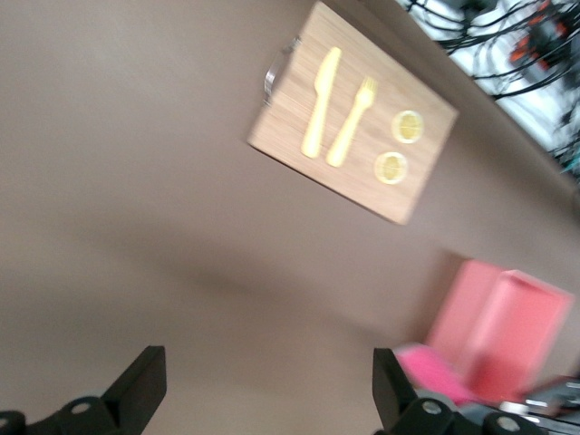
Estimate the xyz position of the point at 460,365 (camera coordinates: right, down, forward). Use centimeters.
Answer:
(35.3, 30.4, 73.3)

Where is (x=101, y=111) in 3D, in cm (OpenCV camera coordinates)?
(-25.5, -14.6, 46.5)

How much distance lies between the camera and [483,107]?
0.708 meters

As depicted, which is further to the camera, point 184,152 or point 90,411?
point 184,152

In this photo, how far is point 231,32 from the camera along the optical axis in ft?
1.649

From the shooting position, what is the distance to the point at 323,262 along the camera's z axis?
64.8 centimetres

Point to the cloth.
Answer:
[433, 373]

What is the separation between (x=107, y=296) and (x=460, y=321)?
692 millimetres

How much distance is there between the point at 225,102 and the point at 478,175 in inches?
21.73

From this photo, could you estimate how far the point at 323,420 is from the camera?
0.740 meters

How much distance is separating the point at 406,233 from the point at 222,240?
1.211ft

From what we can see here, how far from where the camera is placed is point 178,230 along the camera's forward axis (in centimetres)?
53.8

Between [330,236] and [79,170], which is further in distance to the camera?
[330,236]

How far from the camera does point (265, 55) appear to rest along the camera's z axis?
0.527 meters

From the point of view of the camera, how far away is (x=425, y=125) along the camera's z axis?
0.655 meters

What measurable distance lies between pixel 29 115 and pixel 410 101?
584mm

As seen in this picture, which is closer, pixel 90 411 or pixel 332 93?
pixel 90 411

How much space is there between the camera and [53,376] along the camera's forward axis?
0.518 metres
